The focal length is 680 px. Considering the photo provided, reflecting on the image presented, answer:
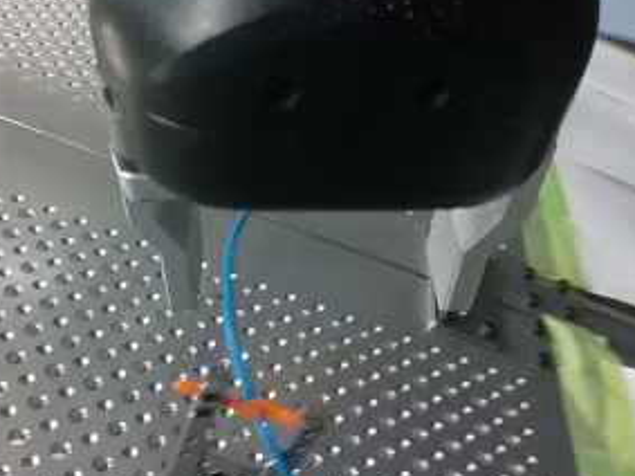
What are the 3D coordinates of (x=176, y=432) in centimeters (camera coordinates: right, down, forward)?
(-7.2, 9.9, 34.0)

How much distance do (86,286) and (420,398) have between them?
0.208m

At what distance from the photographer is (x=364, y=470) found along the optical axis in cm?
35.9

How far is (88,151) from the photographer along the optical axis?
1.536 feet

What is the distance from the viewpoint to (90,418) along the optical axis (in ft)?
1.060

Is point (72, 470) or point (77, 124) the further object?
point (77, 124)

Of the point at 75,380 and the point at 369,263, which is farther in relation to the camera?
the point at 369,263

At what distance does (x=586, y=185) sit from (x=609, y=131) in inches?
7.02

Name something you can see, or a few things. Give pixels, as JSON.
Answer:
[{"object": "orange-tabbed fork clip", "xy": [261, 409]}]

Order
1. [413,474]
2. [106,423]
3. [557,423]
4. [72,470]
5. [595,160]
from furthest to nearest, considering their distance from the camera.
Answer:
[595,160], [557,423], [413,474], [106,423], [72,470]

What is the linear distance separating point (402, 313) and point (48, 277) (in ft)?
0.749

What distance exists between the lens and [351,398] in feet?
1.285

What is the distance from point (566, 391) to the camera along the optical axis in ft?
1.515

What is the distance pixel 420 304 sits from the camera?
475mm

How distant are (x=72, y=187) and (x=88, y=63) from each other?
0.156 m

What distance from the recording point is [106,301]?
378mm

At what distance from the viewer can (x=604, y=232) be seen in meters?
0.641

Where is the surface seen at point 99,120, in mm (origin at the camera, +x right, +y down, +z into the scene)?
(-161, -87, 497)
